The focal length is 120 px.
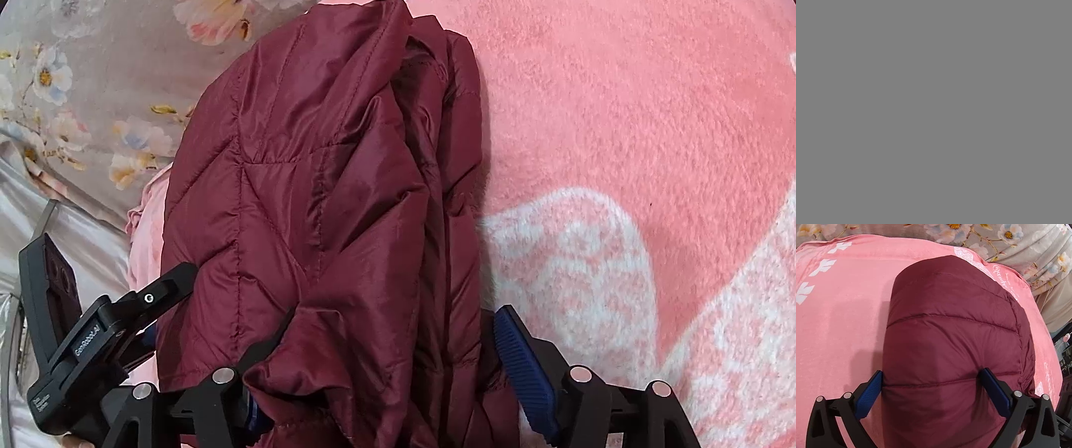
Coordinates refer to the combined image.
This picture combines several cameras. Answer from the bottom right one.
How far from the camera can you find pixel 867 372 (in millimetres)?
142

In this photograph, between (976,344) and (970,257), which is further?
(970,257)

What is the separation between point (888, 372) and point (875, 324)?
0.115 meters

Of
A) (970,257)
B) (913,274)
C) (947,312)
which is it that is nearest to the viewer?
(947,312)

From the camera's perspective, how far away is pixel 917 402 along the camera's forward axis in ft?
0.268

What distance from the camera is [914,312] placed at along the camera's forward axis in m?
0.108

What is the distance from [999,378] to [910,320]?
11.3 centimetres

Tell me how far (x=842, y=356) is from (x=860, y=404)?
0.121 metres

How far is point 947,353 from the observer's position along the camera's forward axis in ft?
0.319

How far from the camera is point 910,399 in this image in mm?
83

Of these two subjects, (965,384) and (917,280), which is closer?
(965,384)

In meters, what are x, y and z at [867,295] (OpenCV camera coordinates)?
(-0.141, -0.086, 0.211)

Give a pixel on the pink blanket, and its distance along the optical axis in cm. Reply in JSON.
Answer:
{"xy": [836, 326], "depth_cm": 15.7}

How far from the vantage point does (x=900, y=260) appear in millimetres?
327

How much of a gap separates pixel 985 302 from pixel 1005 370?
3.48 inches

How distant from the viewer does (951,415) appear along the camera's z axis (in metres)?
0.081

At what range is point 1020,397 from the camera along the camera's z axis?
5.8cm

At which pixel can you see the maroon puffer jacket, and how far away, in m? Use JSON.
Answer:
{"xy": [951, 345], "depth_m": 0.100}

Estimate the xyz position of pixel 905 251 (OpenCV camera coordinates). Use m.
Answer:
(-0.105, -0.318, 0.346)
